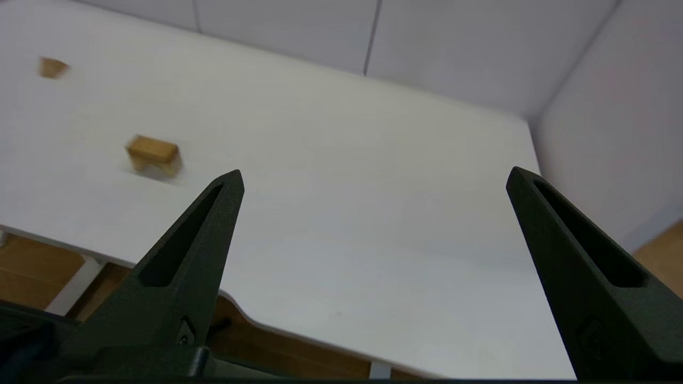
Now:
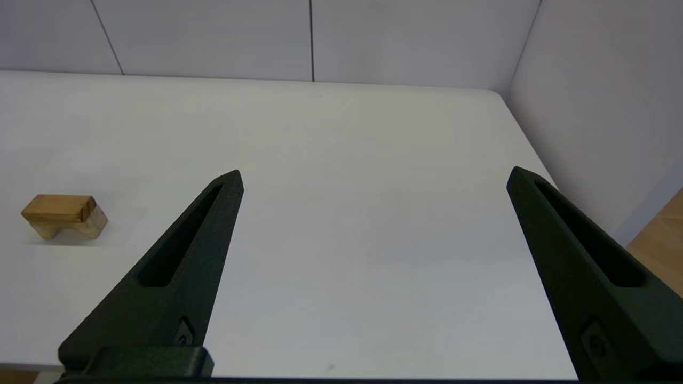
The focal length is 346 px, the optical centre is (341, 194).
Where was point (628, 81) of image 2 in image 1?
[629, 146]
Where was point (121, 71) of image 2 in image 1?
[199, 29]
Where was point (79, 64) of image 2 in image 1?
[165, 16]
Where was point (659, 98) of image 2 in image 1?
[645, 169]
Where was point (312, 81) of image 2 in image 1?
[363, 74]
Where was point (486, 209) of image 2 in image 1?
[482, 224]
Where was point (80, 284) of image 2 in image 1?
[161, 211]
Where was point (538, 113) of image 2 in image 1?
[555, 149]
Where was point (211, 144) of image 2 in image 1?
[268, 116]
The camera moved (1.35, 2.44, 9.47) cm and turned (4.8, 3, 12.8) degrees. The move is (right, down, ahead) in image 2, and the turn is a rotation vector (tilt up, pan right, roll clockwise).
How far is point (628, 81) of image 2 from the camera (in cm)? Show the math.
Same point in image 1: (629, 146)
Lens distortion: small
Without the rotation = (629, 146) rotated by (-4.8, -3, -12.8) degrees = (582, 119)
Shift in x = 582 - 628 = -46 px
Pixels from centre = 582 - 341 = 241 px
Depth = (focal length × move right - pixels from centre × move ahead) / shift = (346 × 1.35 - 241 × 9.47) / (-46) = (467.1 - 2282.27) / (-46) = -1815.17 / (-46) = 39.5 cm
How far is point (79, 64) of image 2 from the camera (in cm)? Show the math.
Same point in image 1: (165, 16)
Lens distortion: small
Without the rotation = (165, 16) rotated by (-4.8, -3, -12.8) degrees = (116, 91)
Shift in x = 116 - 79 = 37 px
Pixels from centre = 116 - 341 = -225 px
Depth = (focal length × move right - pixels from centre × move ahead) / shift = (346 × 1.35 - (-225) × 9.47) / 37 = (467.1 - (-2130.75)) / 37 = 2597.85 / 37 = 70.2 cm
